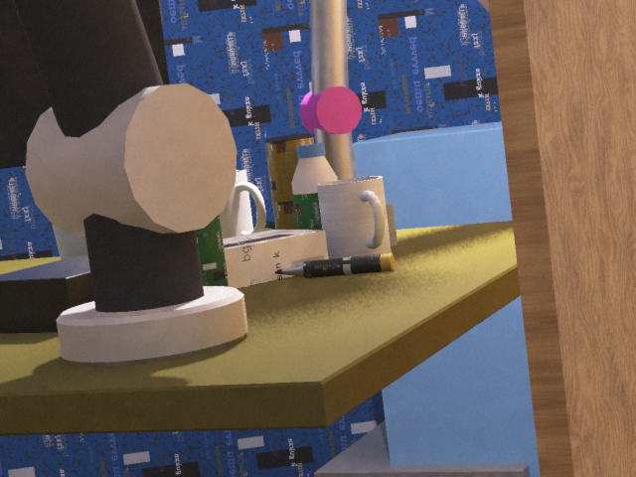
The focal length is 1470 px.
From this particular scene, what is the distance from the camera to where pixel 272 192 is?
1595mm

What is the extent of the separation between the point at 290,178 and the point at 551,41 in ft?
2.387

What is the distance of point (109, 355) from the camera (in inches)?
41.57

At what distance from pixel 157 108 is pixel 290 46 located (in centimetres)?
294.4

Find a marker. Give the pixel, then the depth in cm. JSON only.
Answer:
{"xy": [342, 266], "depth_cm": 140.4}

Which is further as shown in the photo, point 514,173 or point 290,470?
point 290,470

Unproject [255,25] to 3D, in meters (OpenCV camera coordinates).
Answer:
(-0.167, -0.574, 3.953)

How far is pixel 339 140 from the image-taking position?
5.413ft

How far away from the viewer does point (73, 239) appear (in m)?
1.631

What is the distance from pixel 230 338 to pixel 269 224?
2925 millimetres

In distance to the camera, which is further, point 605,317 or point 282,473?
point 282,473

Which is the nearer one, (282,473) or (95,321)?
(95,321)

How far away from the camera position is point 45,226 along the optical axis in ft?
13.017

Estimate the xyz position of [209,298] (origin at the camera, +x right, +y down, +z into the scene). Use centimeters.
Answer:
(-8.1, 4.5, 109.7)

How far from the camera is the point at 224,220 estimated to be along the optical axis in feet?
5.497

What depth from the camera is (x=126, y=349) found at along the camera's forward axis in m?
1.052

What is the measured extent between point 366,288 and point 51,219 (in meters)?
0.311

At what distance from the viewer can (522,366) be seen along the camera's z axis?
308.5cm
